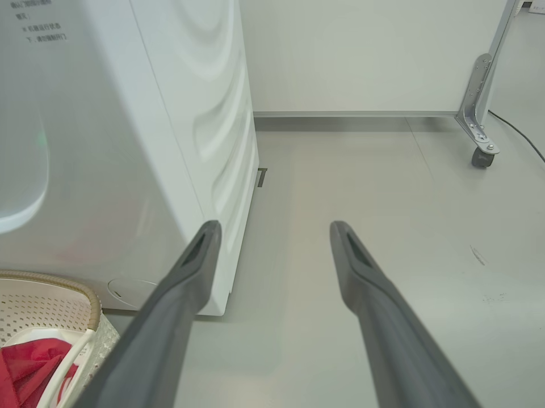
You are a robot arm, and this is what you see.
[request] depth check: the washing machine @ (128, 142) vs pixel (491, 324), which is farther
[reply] pixel (491, 324)
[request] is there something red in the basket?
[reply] yes, red fabric
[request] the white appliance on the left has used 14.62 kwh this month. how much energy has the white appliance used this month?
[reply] 14.62 kwh
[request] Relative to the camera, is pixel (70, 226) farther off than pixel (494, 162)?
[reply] Nope.
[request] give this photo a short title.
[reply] gripper beside a white appliance
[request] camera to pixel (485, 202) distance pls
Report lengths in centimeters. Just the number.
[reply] 65.9
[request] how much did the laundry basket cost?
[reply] i can't tell the basket's price from a photo.
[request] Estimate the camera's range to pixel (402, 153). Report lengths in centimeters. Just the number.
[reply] 83.7
